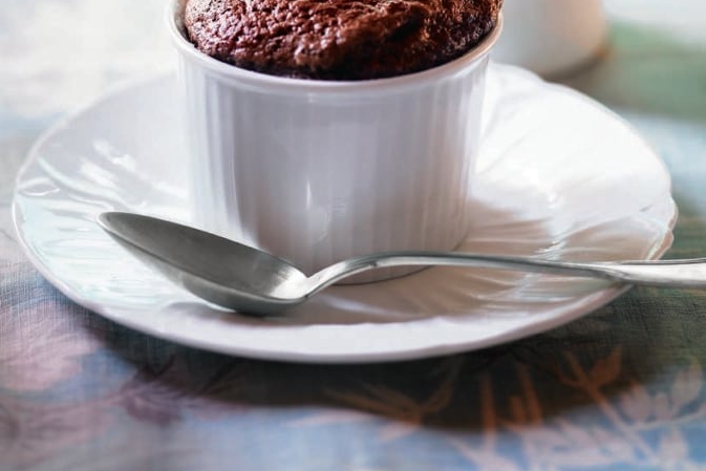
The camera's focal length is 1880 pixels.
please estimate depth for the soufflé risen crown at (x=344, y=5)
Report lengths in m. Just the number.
0.454

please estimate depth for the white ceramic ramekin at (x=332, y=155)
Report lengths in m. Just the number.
0.450

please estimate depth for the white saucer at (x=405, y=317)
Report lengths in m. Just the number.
0.434

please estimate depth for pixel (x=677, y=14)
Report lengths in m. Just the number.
0.613

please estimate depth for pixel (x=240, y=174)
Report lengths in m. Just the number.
0.460

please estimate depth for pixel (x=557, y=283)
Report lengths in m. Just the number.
0.439

